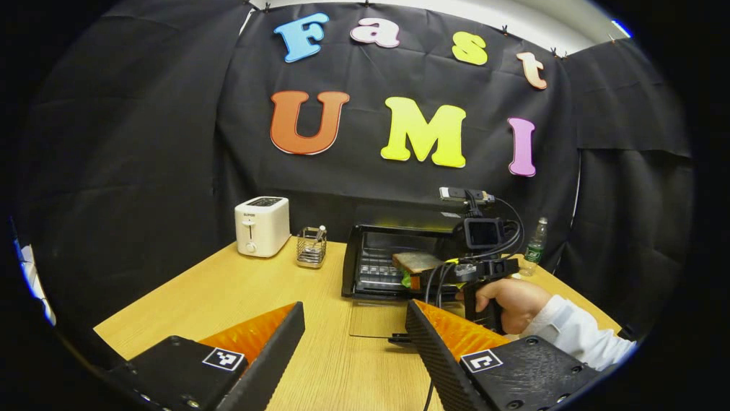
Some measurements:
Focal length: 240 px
1. What is the depth value of the spot at pixel (294,130)?
A) 0.84 meters
B) 0.48 meters
A) 0.84 meters
2. is the spot at pixel (363,257) closer than 0.31 meters to the camera
A) No
B) Yes
A) No
3. Taking the spot at pixel (185,139) as the reference, how far behind it is the spot at pixel (471,61) in depth?
A) 0.39 meters
B) 0.18 meters
B) 0.18 meters
4. how far away is the spot at pixel (372,290) from the camera in this shot
A) 0.47 meters
B) 0.30 meters
A) 0.47 meters
